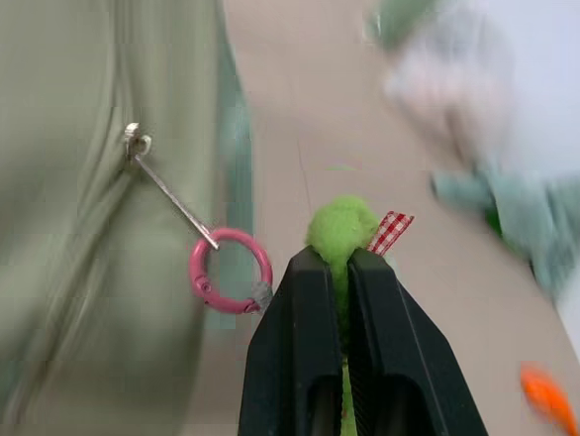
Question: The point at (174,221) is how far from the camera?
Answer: ~0.110 metres

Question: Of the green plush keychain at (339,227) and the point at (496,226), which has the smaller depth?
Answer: the green plush keychain at (339,227)

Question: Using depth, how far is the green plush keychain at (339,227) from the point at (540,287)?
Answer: ~0.555 metres

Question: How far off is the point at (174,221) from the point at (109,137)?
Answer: ~0.028 metres

